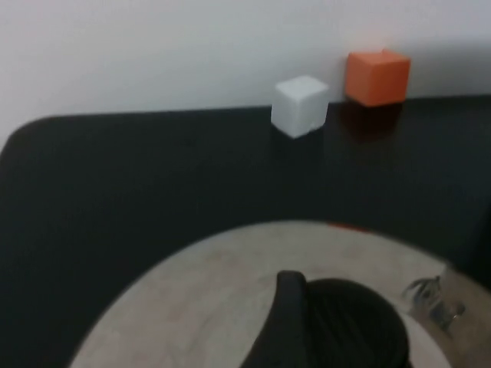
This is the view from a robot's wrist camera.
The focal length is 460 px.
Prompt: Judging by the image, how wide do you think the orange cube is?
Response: 49 millimeters

